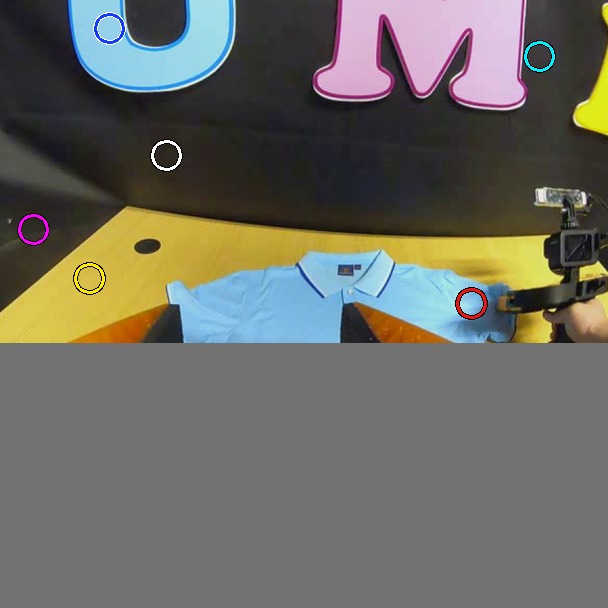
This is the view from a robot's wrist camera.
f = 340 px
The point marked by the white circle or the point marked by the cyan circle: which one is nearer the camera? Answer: Going with the point marked by the cyan circle.
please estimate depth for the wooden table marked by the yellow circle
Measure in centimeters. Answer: Maybe 47 cm.
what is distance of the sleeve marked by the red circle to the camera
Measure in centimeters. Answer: 46 cm.
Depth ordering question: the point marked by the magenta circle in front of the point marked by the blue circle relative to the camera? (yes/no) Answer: no
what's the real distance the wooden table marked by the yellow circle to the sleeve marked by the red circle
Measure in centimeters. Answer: Estimated: 64 cm.
